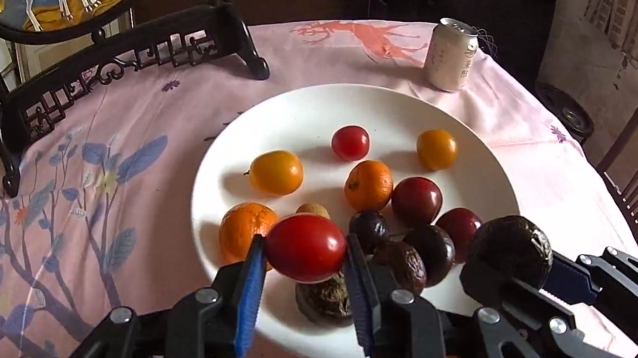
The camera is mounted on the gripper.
In standard image coordinates, is the x value of the dark cherry at <430, 242> greater than half the image width?

yes

Sweeping your gaze from the left side of the picture, which of the dark cherry at <430, 242> or the red cherry tomato at <304, 246> would you notice later?

the dark cherry

In a re-render with exponential distance fog, which would show weaker contrast, the dark cherry at <430, 242> or the red cherry tomato at <304, 246>?

the dark cherry

If the two objects were actually the same size, which would look bigger in the image, the dark cherry at <430, 242> or the red cherry tomato at <304, 246>?

the red cherry tomato

